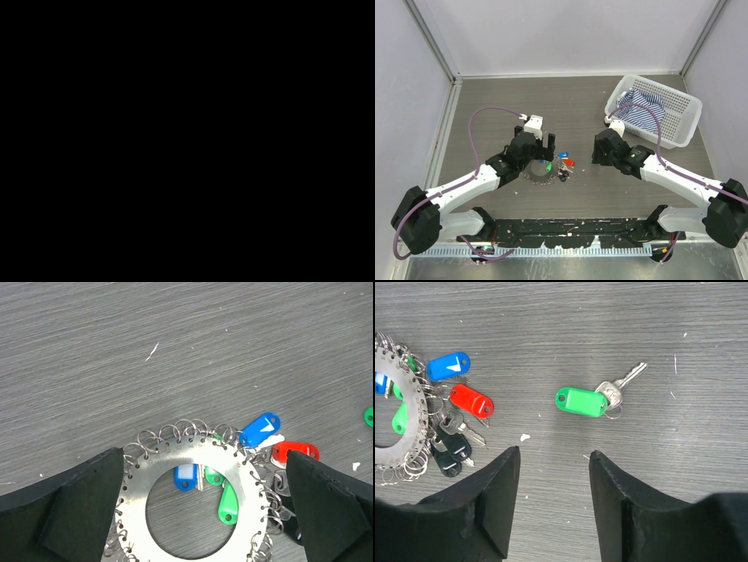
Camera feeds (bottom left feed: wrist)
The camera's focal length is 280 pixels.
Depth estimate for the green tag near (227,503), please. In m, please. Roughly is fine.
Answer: 0.25 m
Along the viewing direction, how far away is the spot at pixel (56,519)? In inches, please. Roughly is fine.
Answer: 3 in
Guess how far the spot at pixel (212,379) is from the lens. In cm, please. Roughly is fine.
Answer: 29 cm
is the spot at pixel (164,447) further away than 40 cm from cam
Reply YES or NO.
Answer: NO
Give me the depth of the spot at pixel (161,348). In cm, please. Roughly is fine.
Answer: 29 cm
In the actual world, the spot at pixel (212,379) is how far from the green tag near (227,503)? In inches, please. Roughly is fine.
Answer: 5 in
